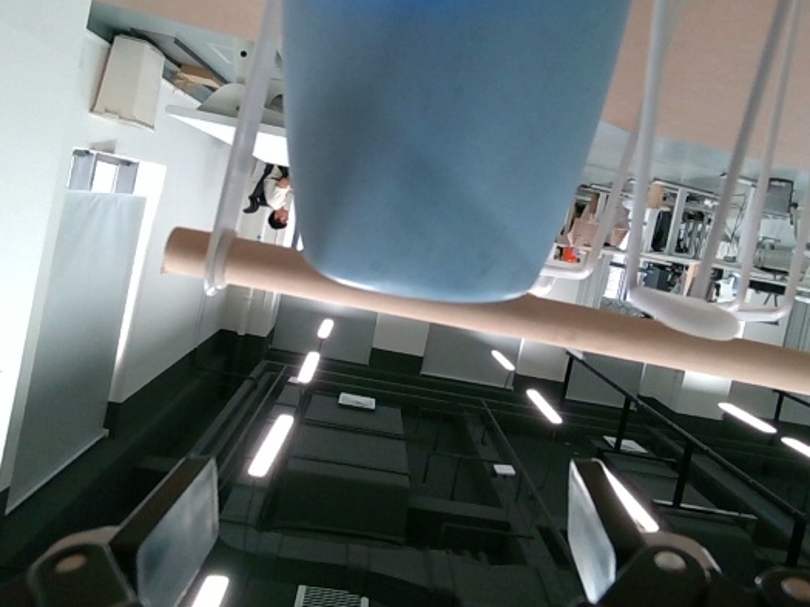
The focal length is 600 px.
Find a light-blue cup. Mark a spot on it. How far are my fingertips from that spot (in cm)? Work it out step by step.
Where the fingertips would meet: at (396, 469), depth ≈ 16.4 cm
Light-blue cup: at (460, 67), depth ≈ 10.7 cm
Ahead = object depth - fingertip depth = 10.7 - 16.4 = -5.7 cm
Right of the fingertips ≈ 1.5 cm
Down from the fingertips ≈ -9.4 cm
Straight-line distance = √(ahead² + right² + down²) = √((-5.7)² + 1.5² + (-9.4)²) = 11.1 cm
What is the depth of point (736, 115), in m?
0.503
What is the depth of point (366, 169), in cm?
11.8
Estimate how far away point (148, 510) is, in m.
0.122
